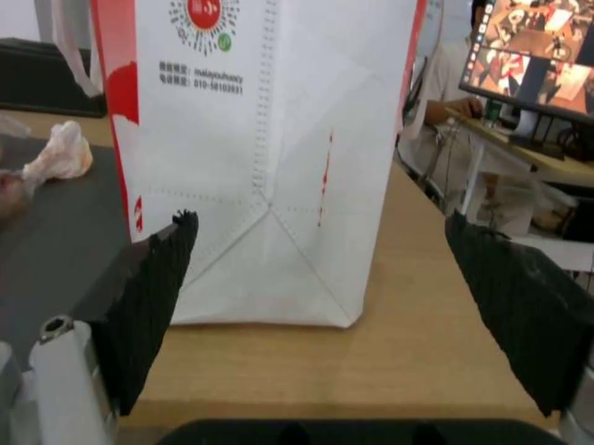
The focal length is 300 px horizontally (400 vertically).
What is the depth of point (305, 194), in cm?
24.0
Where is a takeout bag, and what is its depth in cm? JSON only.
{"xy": [254, 110], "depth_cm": 21.8}
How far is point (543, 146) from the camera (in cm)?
110.9
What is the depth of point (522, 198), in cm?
167.0
